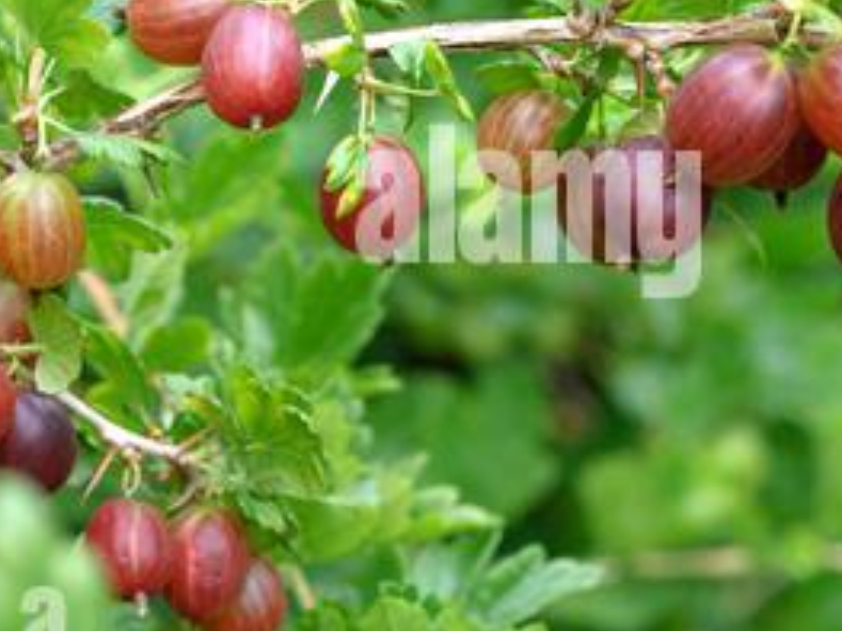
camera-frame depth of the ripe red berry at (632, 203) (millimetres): 515
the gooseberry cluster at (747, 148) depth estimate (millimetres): 505
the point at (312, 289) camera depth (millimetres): 632
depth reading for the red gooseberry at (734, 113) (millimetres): 502
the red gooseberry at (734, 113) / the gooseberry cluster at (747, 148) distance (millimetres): 6
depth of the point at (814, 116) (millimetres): 508
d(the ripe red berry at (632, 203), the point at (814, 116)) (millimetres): 30
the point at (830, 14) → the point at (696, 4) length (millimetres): 33
